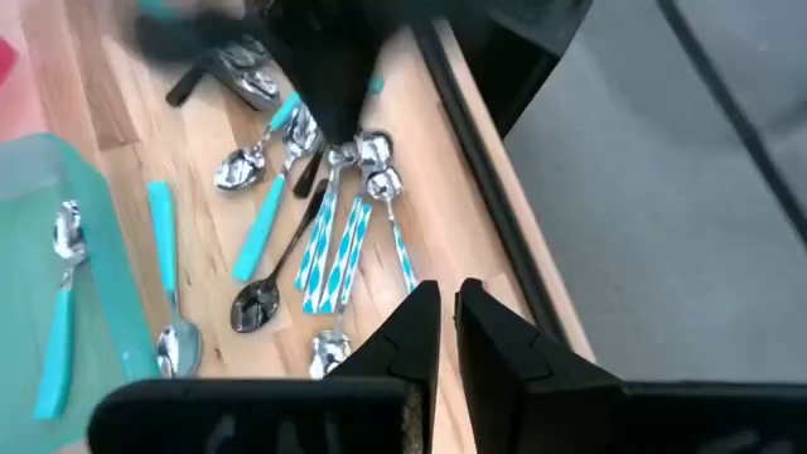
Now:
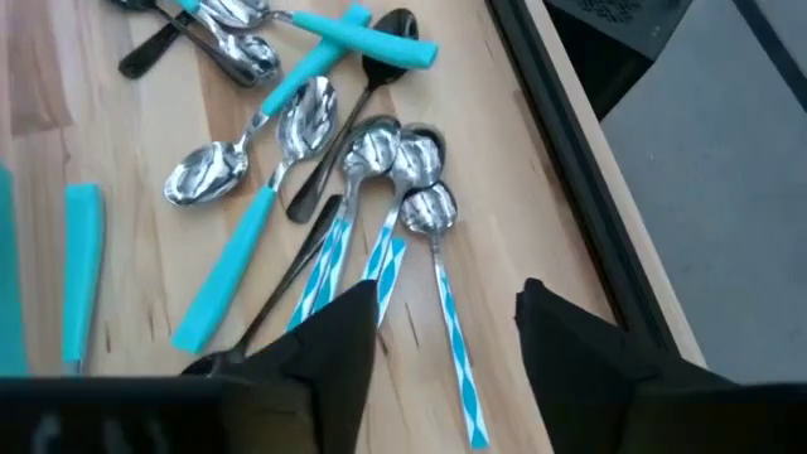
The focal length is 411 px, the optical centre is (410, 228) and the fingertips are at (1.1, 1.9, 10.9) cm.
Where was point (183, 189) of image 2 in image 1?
[229, 180]
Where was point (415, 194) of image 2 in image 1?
[375, 176]
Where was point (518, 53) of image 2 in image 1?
[438, 80]
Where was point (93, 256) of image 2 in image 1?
[171, 228]
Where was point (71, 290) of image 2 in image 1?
[161, 249]
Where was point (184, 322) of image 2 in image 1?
[235, 265]
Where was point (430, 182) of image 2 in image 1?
[384, 167]
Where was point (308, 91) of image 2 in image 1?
[300, 112]
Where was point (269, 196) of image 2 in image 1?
[281, 182]
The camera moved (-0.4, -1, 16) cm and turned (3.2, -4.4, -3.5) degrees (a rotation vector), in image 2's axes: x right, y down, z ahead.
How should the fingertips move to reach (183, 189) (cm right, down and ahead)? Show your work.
Same point in image 1: (229, 180)
Lens distortion: small
With the camera's turn undone = (229, 180) rotated by (-3.2, 4.4, 3.5) degrees = (269, 195)
Parallax in x = 269 − 183 = 86 px
Pixels from centre = 269 − 410 = -141 px
Depth = (focal length × move right − pixels from centre × move ahead) / parallax = (411 × (-0.4) − (-141) × 16) / 86 = (-164.4 − (-2256)) / 86 = 2091.6 / 86 = 24.3 cm
Right of the camera = (x − centre x) × depth / focal length = (183 − 410) × 24.3 / 411 = -13.4 cm
Down from the camera = (y − centre y) × depth / focal length = (189 − 228) × 24.3 / 411 = -2.3 cm
From the fingertips = (right, down, depth) − fingertips = (-13.4, -2.3, 24.3) − (1.1, 1.9, 10.9) = (-14.5, -4.2, 13.4) cm
Would closing now pinch that exact spot? no
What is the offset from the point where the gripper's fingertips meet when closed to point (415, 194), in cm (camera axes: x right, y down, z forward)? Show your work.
Same point in image 1: (375, 176)
Lens distortion: small
With the camera's turn undone = (375, 176) rotated by (-3.2, 4.4, 3.5) degrees = (409, 198)
Parallax in x = 409 − 415 = -6 px, too small to triangulate
Estimated depth ≈ 26.8 cm
Right of the camera = (x − centre x) × depth / focal length = (415 − 410) × 26.8 / 411 = 0.3 cm
Down from the camera = (y − centre y) × depth / focal length = (194 − 228) × 26.8 / 411 = -2.2 cm
From the fingertips = (right, down, depth) − fingertips = (0.3, -2.2, 26.8) − (1.1, 1.9, 10.9) = (-0.8, -4.1, 15.9) cm
Would closing now pinch that exact spot? no
